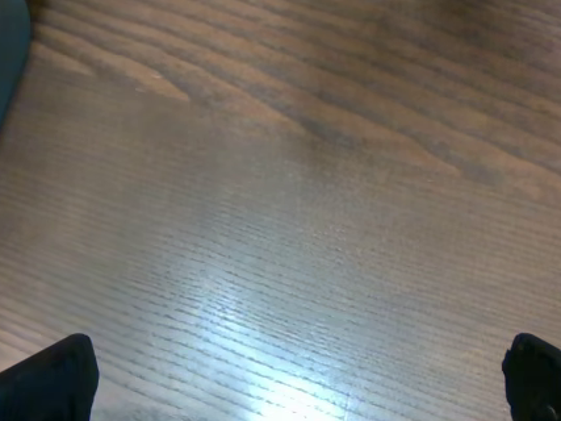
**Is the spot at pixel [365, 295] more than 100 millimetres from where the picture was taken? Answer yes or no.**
yes

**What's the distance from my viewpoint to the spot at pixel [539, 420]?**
approx. 8 centimetres

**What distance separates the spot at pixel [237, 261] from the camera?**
approx. 25 centimetres

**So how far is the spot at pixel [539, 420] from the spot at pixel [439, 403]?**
approx. 19 centimetres

